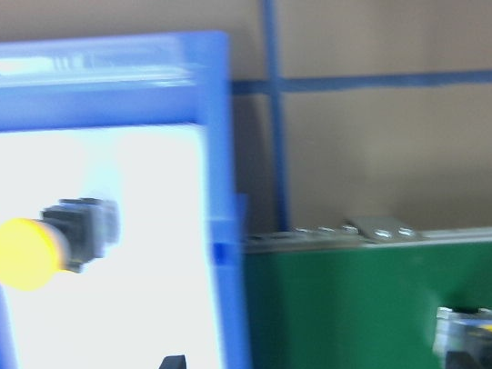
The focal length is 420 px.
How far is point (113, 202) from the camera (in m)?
0.280
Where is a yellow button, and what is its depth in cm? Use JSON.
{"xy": [25, 249], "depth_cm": 21.1}
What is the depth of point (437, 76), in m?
0.306
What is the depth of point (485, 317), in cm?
24.3
